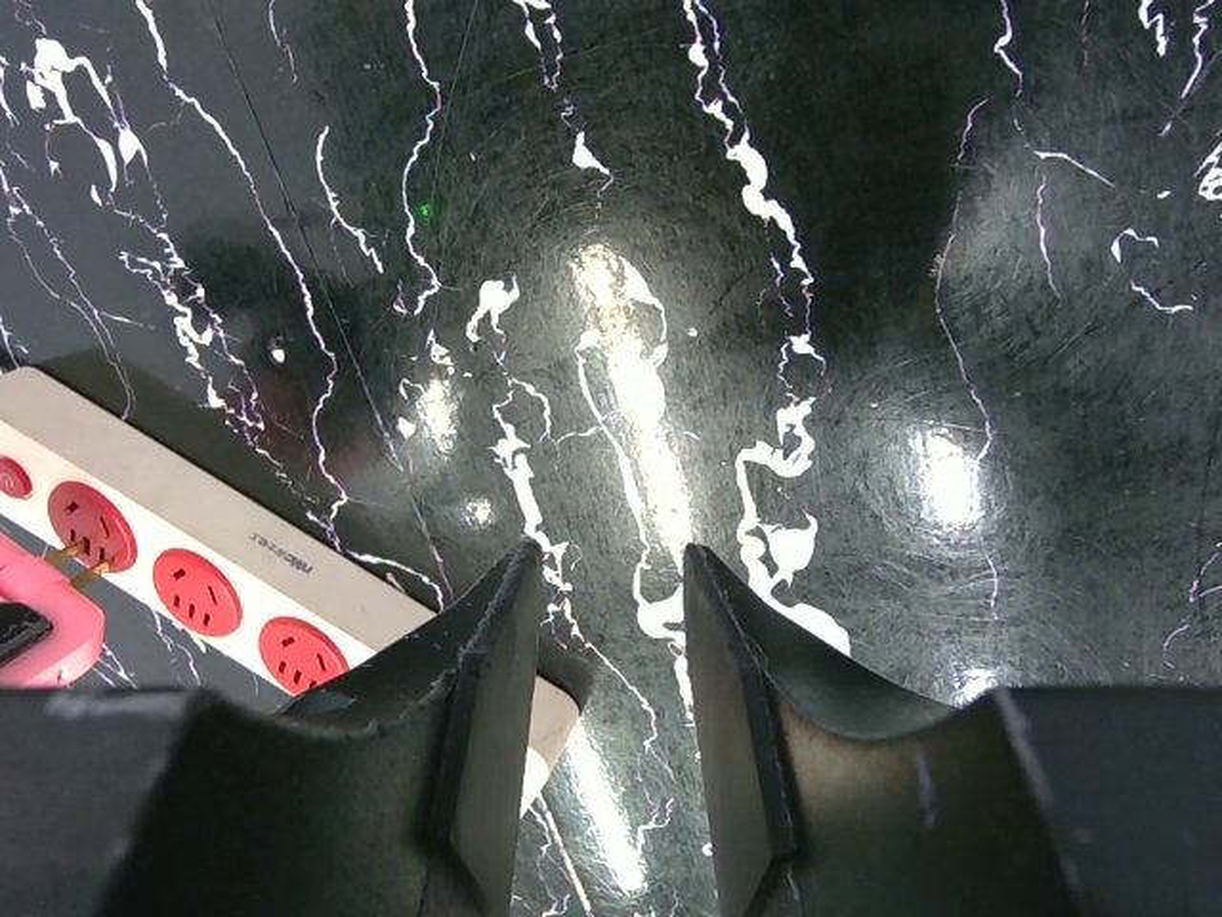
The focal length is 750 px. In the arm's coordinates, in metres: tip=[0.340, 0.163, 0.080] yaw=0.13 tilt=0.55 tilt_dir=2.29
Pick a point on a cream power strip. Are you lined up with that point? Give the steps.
Cream power strip: pixel (252, 587)
Spot straight below the gripper: (693, 439)
Gap right in the image: about -0.143 m
Gap up in the image: about -0.060 m
Image right, in the arm's axes = (cos(yaw), sin(yaw)) = (cos(0.13), sin(0.13)) = (0.992, 0.130)
Image up, in the arm's axes = (-sin(yaw), cos(yaw)) = (-0.130, 0.992)
Move = gap right * image right + gap up * image up = -0.143 * (0.992, 0.130) + (-0.060) * (-0.130, 0.992) = (-0.134, -0.078) m
New position = tip + move = (0.340, 0.163) + (-0.134, -0.078) = (0.206, 0.085) m
Distance to move = sqrt((-0.134)^2 + (-0.078)^2) = 0.155 m
Lined up (within 0.02 m)? 0.155 >= 0.02, so no
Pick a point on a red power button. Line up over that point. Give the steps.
Red power button: pixel (14, 482)
Spot straight below the gripper: (693, 439)
Gap right in the image: about -0.238 m
Gap up in the image: about -0.031 m
Image right, in the arm's axes = (cos(yaw), sin(yaw)) = (cos(0.13), sin(0.13)) = (0.992, 0.130)
Image up, in the arm's axes = (-sin(yaw), cos(yaw)) = (-0.130, 0.992)
Move = gap right * image right + gap up * image up = -0.238 * (0.992, 0.130) + (-0.031) * (-0.130, 0.992) = (-0.232, -0.062) m
New position = tip + move = (0.340, 0.163) + (-0.232, -0.062) = (0.108, 0.101) m
Distance to move = sqrt((-0.232)^2 + (-0.062)^2) = 0.240 m
Lined up already (within 0.02 m)? 0.240 >= 0.02, so no
